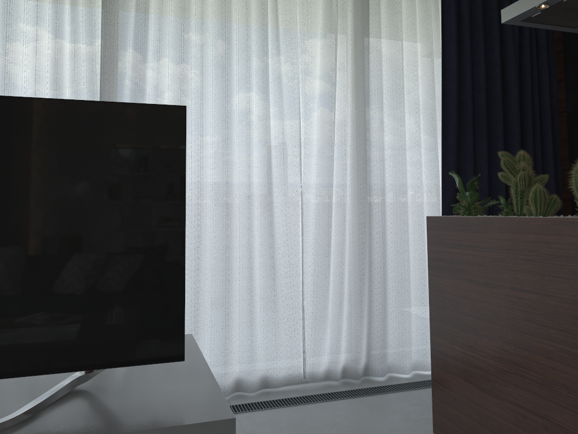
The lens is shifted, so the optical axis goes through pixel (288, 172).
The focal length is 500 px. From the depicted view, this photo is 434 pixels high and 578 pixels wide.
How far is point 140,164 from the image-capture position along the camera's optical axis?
4.46 ft

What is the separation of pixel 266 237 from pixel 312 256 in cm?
32

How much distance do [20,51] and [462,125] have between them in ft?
8.57

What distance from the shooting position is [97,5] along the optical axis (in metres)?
2.66

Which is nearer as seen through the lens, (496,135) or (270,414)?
(270,414)

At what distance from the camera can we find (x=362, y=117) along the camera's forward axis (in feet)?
9.93

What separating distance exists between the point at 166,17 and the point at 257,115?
735 millimetres

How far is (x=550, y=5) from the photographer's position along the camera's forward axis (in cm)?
199

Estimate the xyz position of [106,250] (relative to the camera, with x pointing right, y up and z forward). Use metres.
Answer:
(-0.48, -0.20, 1.32)

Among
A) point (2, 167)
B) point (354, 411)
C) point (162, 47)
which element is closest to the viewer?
point (2, 167)

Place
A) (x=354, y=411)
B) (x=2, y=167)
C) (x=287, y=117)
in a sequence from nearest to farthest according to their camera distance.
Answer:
(x=2, y=167)
(x=354, y=411)
(x=287, y=117)

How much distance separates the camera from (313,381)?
2895mm

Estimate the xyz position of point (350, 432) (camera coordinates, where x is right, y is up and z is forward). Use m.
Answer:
(0.28, -1.17, 2.24)

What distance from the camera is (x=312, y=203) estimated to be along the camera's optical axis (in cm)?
295

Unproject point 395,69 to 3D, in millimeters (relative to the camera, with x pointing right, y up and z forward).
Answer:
(671, 647, 3126)

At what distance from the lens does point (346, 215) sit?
9.84 feet

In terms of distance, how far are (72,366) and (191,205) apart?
4.87 ft

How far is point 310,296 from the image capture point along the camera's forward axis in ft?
9.47

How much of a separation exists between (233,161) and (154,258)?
149 cm

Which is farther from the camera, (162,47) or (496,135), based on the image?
(496,135)

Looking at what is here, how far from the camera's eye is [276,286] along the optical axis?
2789mm

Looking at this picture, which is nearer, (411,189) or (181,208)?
(181,208)

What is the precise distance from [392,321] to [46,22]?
8.46ft
